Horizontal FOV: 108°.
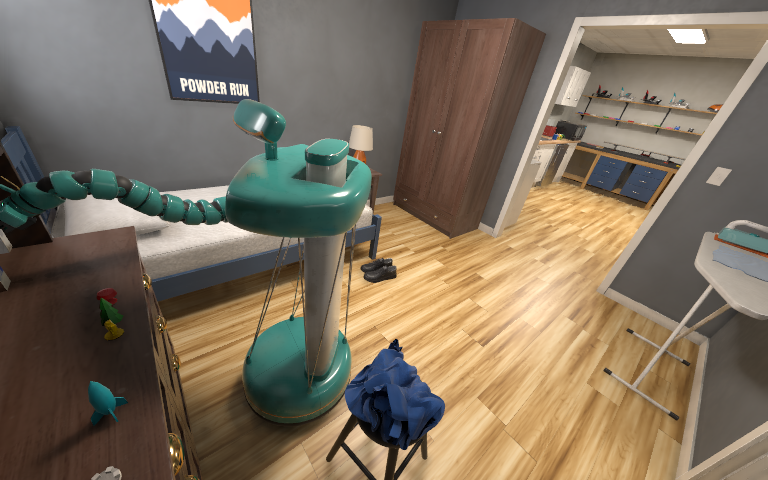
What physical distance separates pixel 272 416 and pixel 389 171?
2928 mm

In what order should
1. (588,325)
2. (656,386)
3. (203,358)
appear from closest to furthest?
1. (203,358)
2. (656,386)
3. (588,325)

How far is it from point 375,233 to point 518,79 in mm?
1929

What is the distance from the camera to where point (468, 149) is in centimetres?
271.0

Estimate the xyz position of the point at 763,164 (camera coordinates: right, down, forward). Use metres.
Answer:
(2.435, -0.484, 1.783)

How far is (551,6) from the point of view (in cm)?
242.9

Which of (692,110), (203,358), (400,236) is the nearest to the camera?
(203,358)

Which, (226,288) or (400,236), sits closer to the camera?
(226,288)

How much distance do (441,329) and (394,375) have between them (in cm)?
102.9

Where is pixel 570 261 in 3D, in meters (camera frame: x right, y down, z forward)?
(2.077, 0.239, 3.095)

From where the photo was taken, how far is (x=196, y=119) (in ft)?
6.832

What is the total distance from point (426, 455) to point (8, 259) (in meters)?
1.711

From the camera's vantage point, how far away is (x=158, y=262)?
1490mm

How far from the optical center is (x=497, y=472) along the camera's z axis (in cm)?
126.8

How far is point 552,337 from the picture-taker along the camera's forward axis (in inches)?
80.69

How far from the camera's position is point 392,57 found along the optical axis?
285.6 centimetres

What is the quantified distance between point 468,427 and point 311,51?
291.7 centimetres

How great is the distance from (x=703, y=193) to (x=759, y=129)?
1.460 feet

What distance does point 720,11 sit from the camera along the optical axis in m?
1.775

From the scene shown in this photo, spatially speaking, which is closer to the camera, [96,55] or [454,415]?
[454,415]

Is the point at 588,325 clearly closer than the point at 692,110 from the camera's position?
Yes

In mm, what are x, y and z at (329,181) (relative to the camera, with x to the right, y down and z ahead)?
(-167, -179, 851)

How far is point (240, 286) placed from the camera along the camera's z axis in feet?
6.743
